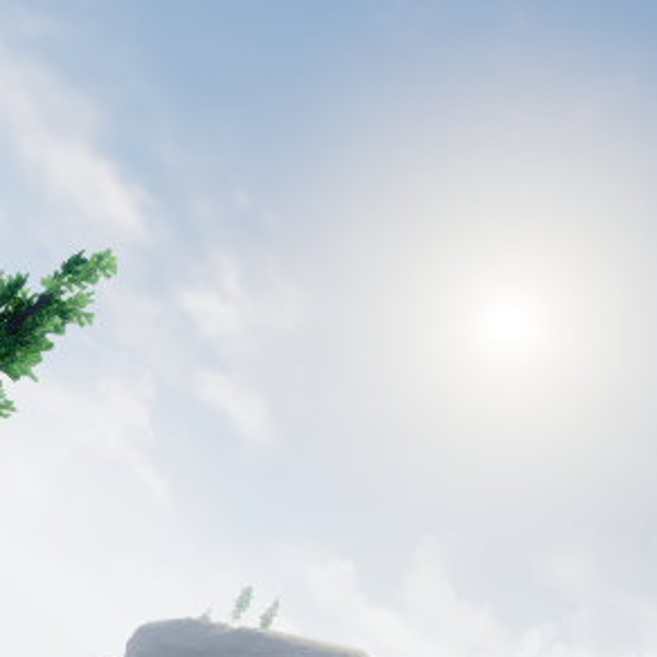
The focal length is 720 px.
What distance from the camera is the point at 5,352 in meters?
5.57

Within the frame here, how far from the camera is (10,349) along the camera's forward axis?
557 cm

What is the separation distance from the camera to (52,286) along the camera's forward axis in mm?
5807

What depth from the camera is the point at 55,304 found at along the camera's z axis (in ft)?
18.7

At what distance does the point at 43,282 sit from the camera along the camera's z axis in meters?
5.87
